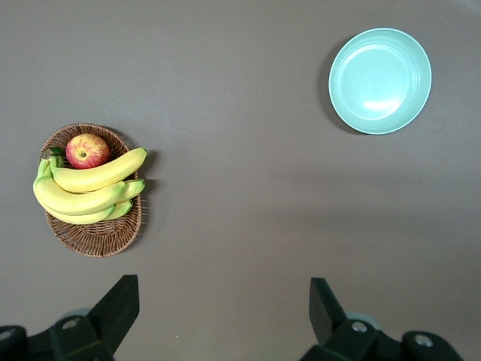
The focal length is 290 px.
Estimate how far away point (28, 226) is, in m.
0.637
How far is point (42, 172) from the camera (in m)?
0.547
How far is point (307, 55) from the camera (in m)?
0.576
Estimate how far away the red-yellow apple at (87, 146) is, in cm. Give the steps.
Actual span ≈ 6.4 cm
Edge pixels: (87, 134), (87, 168)
Span in the image = 168 - 134 = 34 px
Distance = focal length · actual span / span in the image = 290 · 6.4 / 34 = 54.6 cm
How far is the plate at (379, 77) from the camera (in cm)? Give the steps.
Actual span ≈ 19.8 cm
Edge pixels: (379, 28), (379, 134)
Span in the image = 134 - 28 = 106 px
Distance = focal length · actual span / span in the image = 290 · 19.8 / 106 = 54.2 cm
